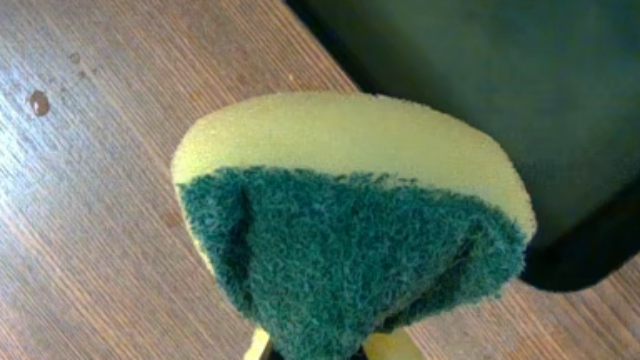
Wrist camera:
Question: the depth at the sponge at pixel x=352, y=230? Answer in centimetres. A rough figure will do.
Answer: roughly 7 centimetres

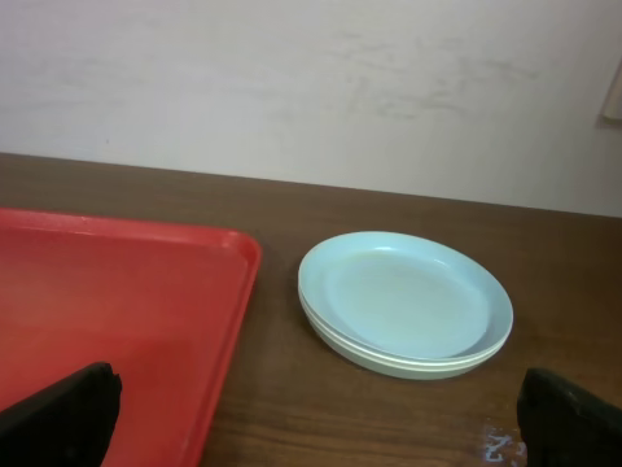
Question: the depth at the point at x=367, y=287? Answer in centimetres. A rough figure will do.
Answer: roughly 40 centimetres

